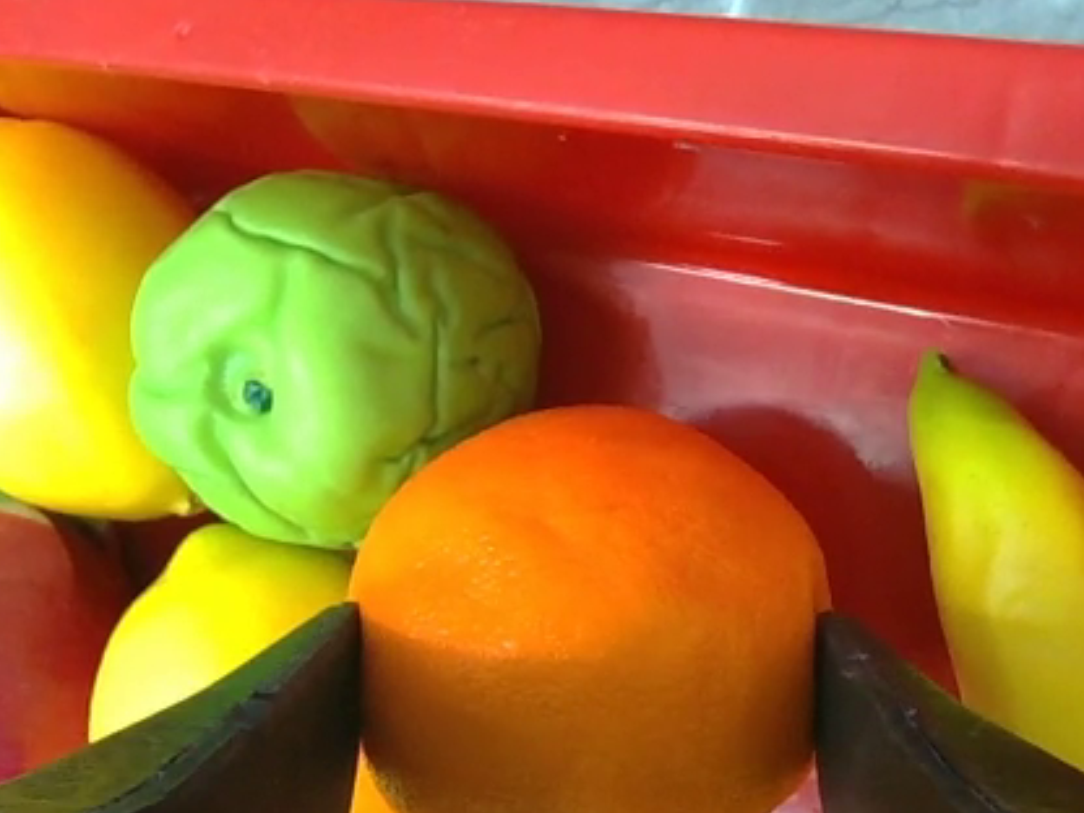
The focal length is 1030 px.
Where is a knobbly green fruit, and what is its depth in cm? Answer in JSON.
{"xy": [332, 345], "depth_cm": 14.9}
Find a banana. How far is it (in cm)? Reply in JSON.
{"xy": [1048, 592], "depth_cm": 13.9}
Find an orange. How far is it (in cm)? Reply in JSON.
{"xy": [584, 650], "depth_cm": 12.3}
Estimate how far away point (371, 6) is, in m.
0.127
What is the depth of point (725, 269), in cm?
18.4
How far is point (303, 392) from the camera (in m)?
0.150
